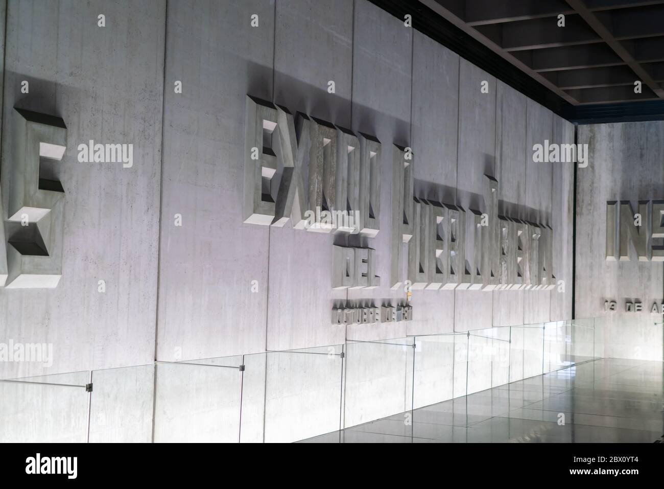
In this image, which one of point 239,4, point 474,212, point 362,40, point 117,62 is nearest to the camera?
point 117,62

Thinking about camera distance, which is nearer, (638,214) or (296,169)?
(296,169)

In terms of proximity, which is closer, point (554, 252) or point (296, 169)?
point (296, 169)

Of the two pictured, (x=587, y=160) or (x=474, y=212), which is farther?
(x=587, y=160)

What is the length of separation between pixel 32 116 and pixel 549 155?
39.2ft

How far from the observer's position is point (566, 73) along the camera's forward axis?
12734 millimetres

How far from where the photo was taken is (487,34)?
10234mm

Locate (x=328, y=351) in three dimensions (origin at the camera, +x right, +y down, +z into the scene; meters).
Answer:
(-0.03, 0.91, 6.27)

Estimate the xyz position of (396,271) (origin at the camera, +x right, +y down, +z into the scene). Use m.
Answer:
(0.79, 0.33, 9.05)

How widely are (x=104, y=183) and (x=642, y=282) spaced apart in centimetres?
1299

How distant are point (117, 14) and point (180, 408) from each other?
2.90 metres

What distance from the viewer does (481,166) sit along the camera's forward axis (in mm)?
11719

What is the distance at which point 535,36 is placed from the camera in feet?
33.9

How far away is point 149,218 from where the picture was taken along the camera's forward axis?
18.7 ft

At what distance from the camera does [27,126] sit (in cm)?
466

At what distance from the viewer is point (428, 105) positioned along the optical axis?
33.1 feet

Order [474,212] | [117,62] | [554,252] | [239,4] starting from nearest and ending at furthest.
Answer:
[117,62] < [239,4] < [474,212] < [554,252]

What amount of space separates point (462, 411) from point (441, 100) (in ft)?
15.9

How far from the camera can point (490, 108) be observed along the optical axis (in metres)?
12.0

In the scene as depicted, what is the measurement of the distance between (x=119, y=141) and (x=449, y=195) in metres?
6.16

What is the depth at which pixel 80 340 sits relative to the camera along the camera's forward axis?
5156 millimetres

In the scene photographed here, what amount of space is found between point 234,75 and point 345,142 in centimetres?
170

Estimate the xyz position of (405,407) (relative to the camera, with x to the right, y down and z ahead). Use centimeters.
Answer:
(69, 154, 695)
